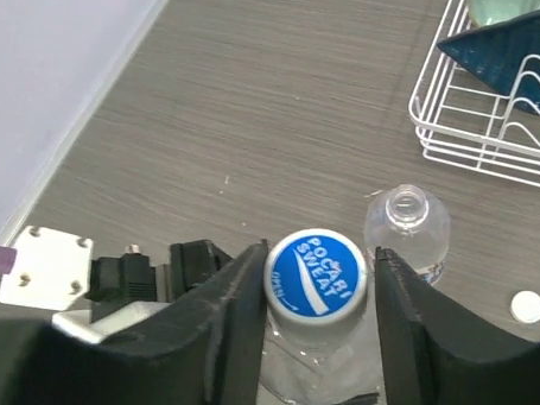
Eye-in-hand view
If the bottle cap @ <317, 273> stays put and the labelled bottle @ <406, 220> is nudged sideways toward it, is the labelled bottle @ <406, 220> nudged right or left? left
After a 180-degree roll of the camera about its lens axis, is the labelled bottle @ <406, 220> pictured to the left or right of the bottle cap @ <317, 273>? left
